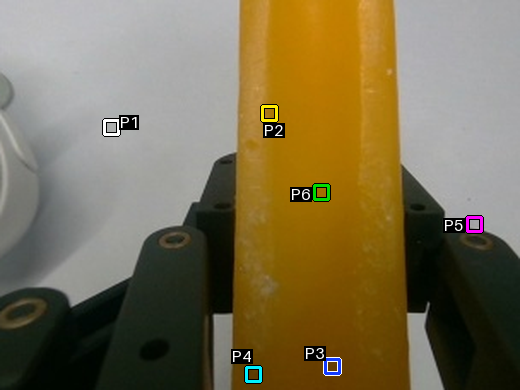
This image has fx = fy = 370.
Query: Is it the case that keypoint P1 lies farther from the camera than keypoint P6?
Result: Yes
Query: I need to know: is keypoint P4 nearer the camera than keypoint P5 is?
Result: Yes
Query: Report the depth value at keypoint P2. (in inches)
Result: 3.0 inches
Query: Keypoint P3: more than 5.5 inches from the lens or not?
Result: No
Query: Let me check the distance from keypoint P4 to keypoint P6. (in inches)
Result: 1.4 inches
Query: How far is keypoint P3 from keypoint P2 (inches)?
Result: 2.0 inches
